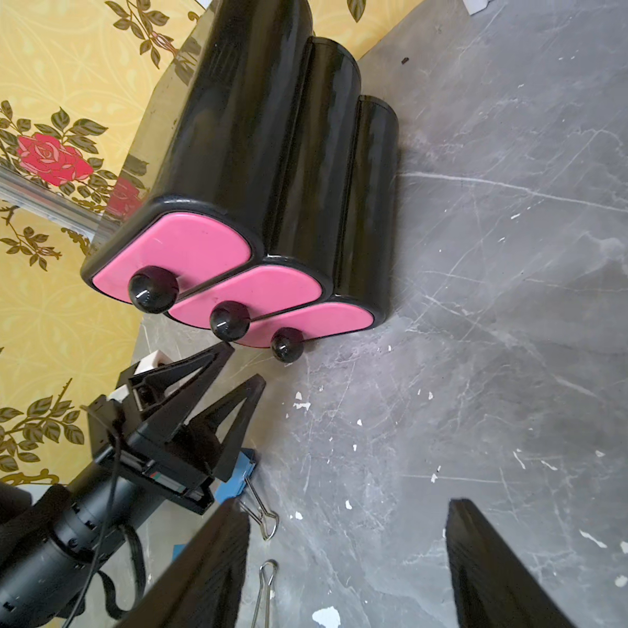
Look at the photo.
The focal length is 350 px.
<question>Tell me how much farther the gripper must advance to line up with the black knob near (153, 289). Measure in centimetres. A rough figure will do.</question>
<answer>Approximately 15 centimetres</answer>
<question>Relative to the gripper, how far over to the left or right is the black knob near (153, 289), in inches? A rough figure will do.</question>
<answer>Left by 5 inches</answer>
